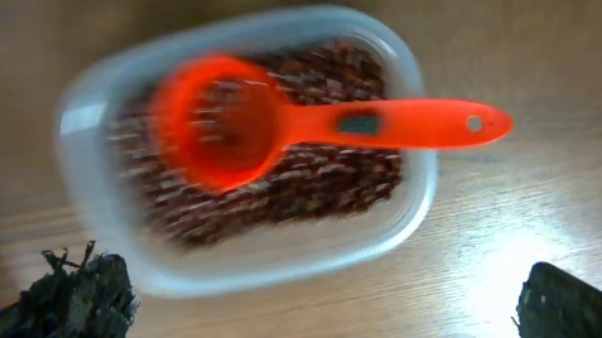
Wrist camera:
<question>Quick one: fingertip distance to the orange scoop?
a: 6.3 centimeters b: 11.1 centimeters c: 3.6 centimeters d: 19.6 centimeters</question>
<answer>b</answer>
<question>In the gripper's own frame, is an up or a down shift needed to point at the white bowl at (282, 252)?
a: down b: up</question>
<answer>a</answer>
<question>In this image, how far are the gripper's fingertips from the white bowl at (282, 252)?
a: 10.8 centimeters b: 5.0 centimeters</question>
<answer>a</answer>
